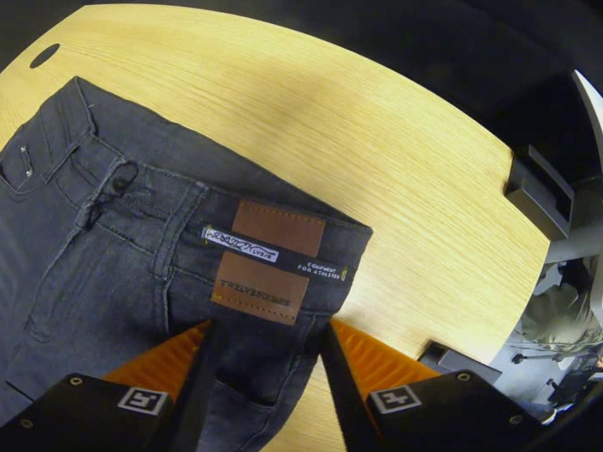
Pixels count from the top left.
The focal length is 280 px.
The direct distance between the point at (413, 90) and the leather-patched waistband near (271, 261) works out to 0.18 m.
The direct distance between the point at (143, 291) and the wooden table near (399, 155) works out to 0.18 m.
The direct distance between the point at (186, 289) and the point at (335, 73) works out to 0.19 m.
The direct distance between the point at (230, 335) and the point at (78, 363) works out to 0.11 m.
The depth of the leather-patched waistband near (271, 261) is 0.13 m.
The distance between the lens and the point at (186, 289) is 0.13 m.
